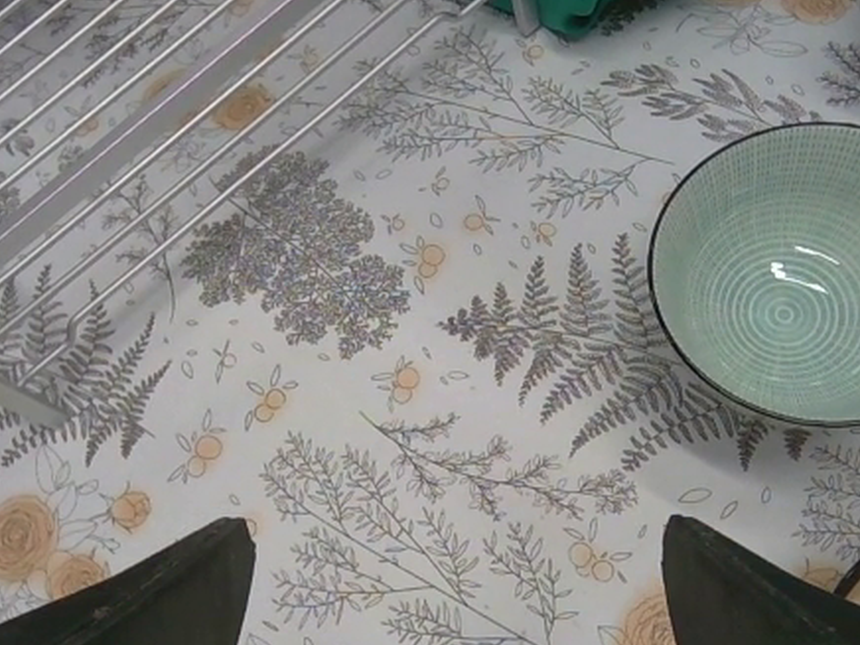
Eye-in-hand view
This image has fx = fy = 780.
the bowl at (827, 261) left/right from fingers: 5.5 in to the right.
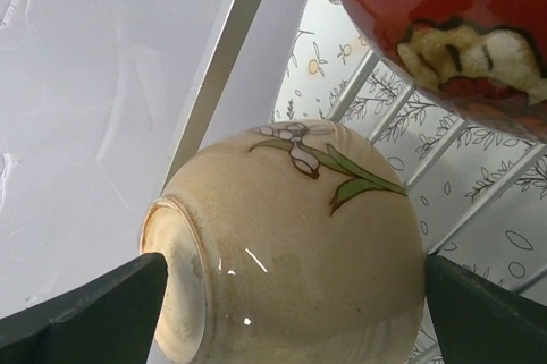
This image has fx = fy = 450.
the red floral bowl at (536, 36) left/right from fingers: 1.5 in to the right.
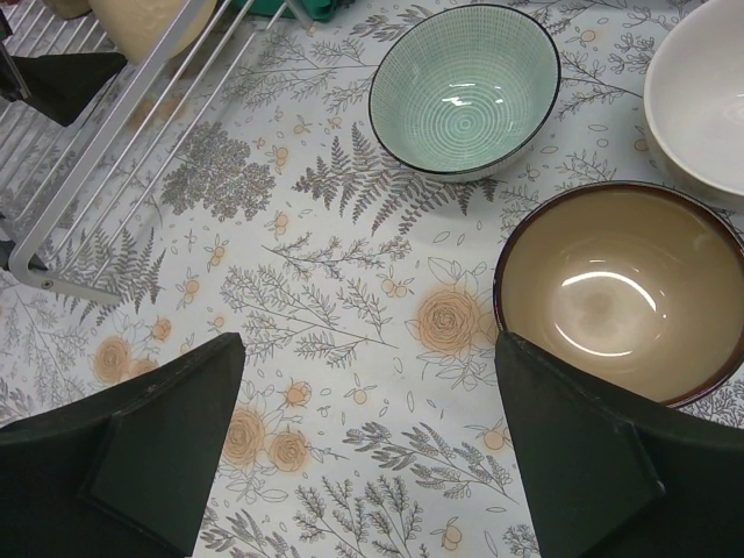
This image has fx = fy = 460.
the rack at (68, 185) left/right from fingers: 8.4 in to the left.
